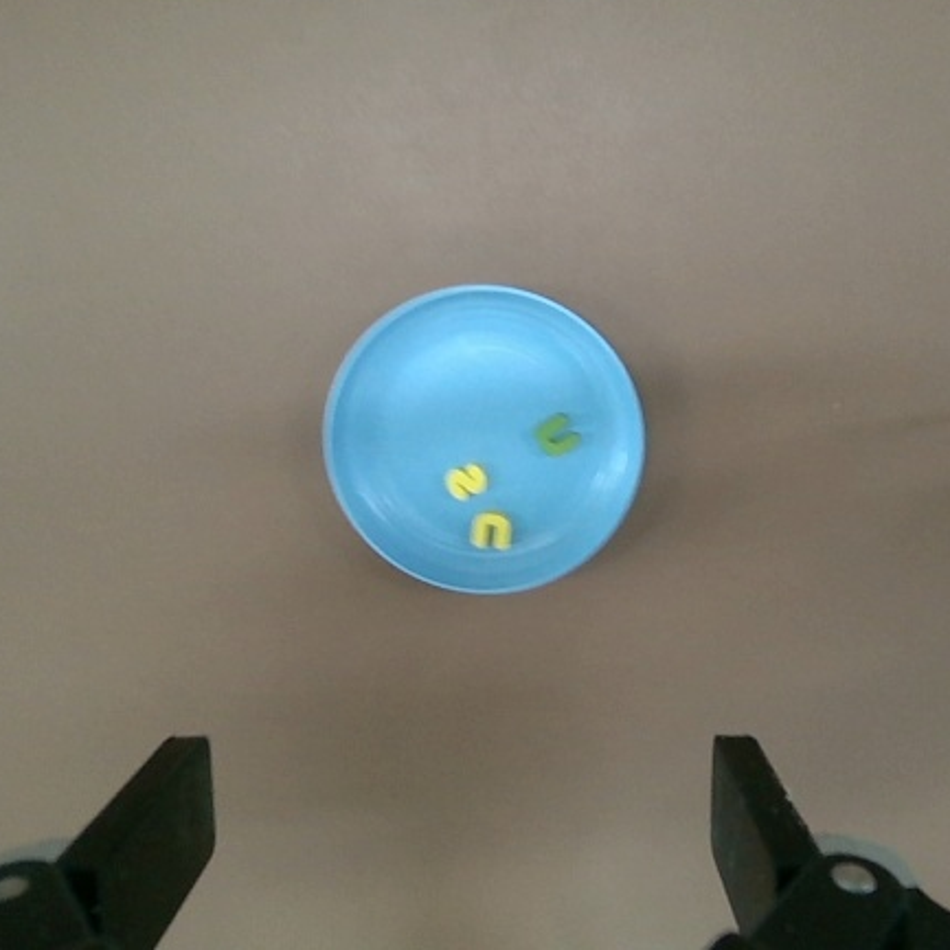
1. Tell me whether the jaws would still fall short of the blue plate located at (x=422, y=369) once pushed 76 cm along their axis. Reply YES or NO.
NO
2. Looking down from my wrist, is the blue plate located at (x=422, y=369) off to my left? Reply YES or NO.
YES
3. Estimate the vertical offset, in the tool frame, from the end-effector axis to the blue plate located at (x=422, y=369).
6.9 cm up
